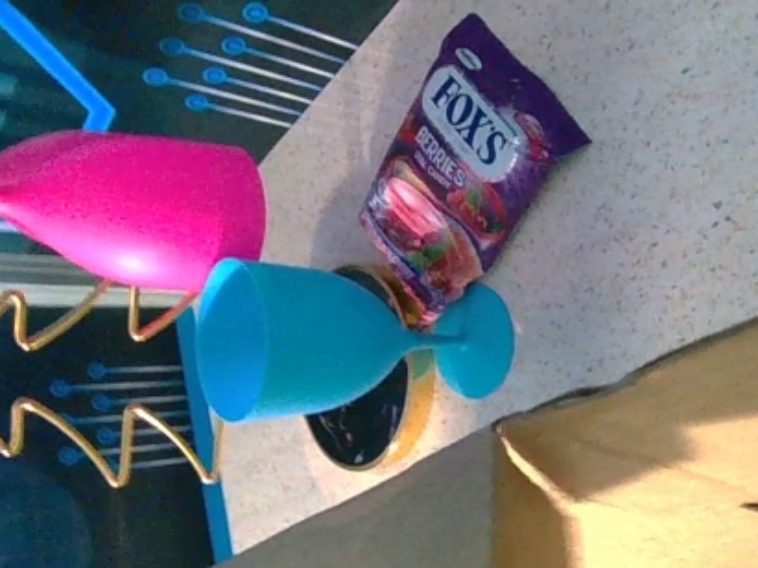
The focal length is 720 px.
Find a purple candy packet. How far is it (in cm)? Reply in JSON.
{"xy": [482, 135], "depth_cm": 41.5}
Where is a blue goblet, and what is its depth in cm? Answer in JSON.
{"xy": [294, 340], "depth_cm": 34.1}
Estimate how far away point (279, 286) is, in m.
0.345
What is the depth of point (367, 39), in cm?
54.8
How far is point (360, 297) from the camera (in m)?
0.382
